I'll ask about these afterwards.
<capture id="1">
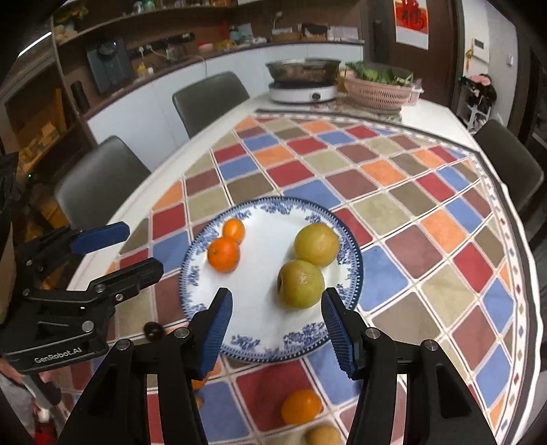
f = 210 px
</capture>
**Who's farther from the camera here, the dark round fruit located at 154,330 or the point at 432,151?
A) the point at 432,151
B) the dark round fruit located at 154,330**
A) the point at 432,151

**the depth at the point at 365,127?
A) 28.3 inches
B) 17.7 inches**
B) 17.7 inches

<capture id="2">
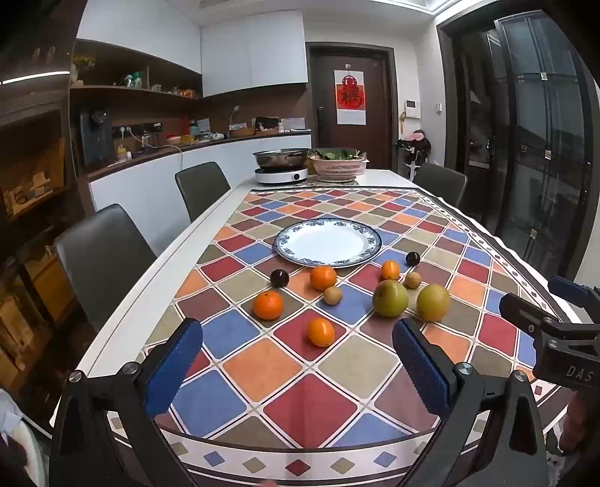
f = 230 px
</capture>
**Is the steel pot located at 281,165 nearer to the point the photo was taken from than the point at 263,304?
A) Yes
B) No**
B) No

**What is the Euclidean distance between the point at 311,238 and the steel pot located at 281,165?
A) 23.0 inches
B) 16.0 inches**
A) 23.0 inches

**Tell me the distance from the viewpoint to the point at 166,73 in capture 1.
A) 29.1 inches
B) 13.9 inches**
A) 29.1 inches

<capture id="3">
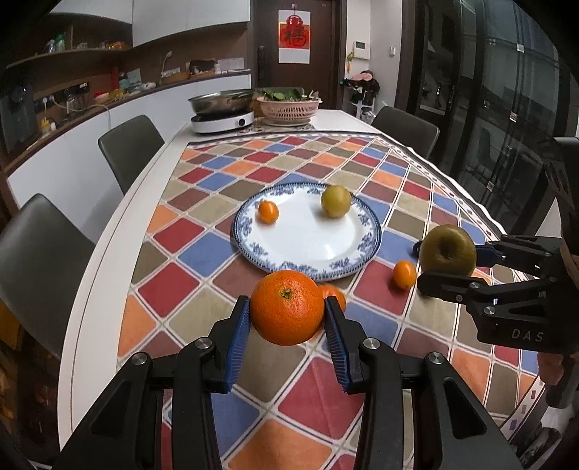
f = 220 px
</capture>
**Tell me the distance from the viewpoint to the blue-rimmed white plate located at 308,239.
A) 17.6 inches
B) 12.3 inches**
B) 12.3 inches

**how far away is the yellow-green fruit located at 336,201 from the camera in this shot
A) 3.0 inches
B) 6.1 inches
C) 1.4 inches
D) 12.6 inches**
D) 12.6 inches

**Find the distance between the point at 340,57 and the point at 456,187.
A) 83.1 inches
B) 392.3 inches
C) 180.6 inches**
A) 83.1 inches

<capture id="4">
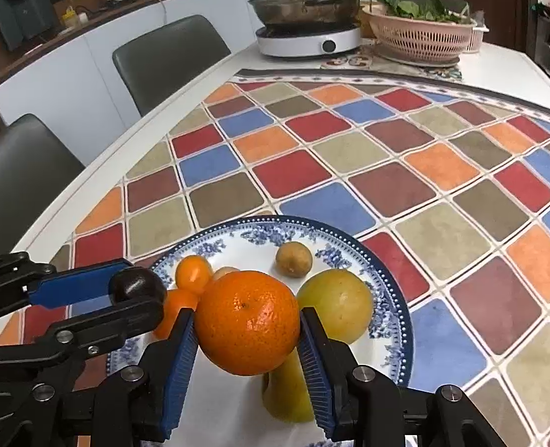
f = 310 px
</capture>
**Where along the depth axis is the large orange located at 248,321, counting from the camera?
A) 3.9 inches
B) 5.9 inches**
A) 3.9 inches

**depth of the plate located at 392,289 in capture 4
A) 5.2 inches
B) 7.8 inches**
B) 7.8 inches

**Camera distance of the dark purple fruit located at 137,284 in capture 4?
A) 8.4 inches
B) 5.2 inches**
B) 5.2 inches

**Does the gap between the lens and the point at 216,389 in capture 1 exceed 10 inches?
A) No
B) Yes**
A) No

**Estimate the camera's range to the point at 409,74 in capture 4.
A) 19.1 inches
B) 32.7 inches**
A) 19.1 inches

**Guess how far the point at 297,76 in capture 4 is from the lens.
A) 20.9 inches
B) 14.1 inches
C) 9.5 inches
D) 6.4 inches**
A) 20.9 inches

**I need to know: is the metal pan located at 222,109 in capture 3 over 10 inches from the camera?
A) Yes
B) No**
A) Yes

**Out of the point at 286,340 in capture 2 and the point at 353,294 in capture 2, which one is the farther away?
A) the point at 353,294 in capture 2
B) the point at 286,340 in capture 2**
A) the point at 353,294 in capture 2

